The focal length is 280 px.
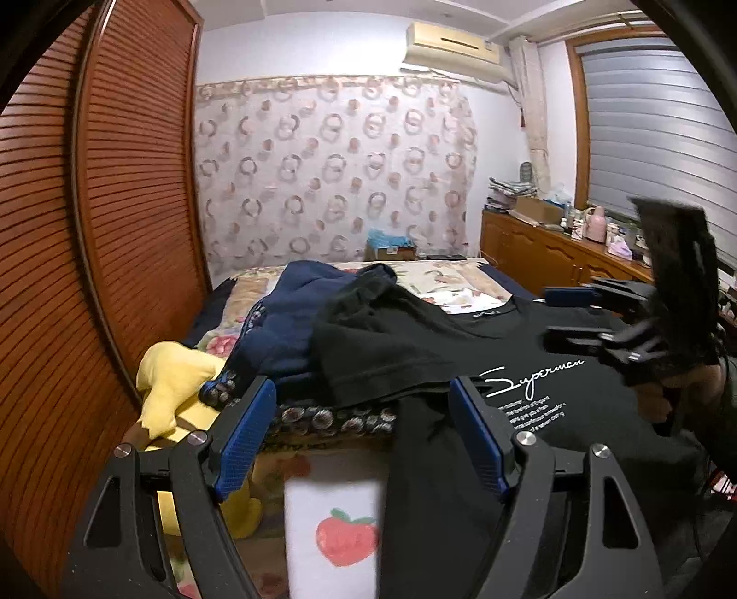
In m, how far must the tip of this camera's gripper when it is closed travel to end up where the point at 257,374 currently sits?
0.120

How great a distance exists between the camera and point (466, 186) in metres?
2.137

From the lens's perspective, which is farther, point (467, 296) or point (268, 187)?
point (268, 187)

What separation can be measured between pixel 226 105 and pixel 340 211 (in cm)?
130.5

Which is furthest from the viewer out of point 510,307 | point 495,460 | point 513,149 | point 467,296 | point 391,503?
point 513,149

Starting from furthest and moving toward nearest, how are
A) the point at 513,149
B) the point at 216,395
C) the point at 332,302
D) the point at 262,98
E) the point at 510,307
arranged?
the point at 513,149, the point at 262,98, the point at 510,307, the point at 332,302, the point at 216,395

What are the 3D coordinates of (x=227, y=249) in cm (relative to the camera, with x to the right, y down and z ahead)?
(-109.3, -50.7, 212.2)

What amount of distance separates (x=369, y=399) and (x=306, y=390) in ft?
0.173

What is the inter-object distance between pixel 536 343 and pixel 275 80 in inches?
92.24

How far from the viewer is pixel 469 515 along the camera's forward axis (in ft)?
0.585

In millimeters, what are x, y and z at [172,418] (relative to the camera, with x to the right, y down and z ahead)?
(-299, 170, 358)

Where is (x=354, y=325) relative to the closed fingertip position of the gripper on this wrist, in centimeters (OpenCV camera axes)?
(-0.6, -2.1, 13.9)

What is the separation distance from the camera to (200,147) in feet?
5.594

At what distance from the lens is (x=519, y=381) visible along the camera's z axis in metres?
0.329

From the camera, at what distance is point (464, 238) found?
2.336m

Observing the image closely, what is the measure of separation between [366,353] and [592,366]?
37.4 cm

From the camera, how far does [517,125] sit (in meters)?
1.950

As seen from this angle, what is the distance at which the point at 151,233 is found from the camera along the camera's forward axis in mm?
749

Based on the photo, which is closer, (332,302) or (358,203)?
(332,302)

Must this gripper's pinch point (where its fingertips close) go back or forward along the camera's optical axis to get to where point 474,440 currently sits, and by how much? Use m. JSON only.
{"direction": "back", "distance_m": 0.049}

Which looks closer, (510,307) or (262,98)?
(510,307)

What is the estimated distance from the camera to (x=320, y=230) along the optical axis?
217.4 centimetres

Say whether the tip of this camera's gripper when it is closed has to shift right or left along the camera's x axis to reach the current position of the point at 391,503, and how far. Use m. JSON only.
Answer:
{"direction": "right", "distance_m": 0.024}

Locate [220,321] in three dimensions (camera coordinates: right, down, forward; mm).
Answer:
(-503, 37, 932)

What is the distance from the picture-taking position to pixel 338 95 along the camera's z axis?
67.20 inches

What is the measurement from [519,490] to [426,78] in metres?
2.581

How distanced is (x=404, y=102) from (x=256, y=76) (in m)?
1.186
